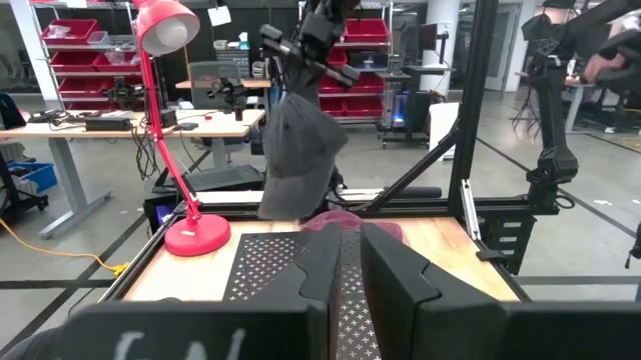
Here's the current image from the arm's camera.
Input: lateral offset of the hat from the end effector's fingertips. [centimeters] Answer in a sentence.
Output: Relative to the jaws, the side-to-side position of the hat is 4 centimeters to the left.
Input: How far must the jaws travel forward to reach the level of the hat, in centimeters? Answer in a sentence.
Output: The forward offset of the hat from the gripper's fingertips along the gripper's pointing direction is 42 centimeters.
